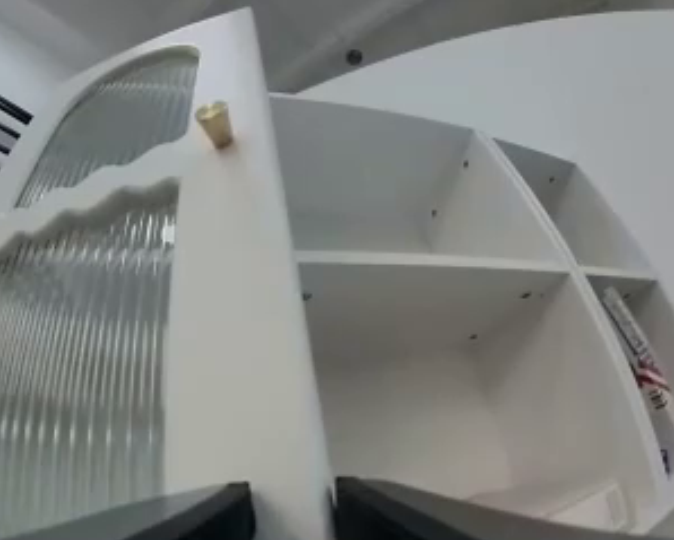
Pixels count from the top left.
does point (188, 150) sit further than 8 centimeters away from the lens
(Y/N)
Y.
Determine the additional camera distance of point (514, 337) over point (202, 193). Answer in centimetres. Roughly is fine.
About 35 centimeters.
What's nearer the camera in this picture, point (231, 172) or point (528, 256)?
Point (231, 172).
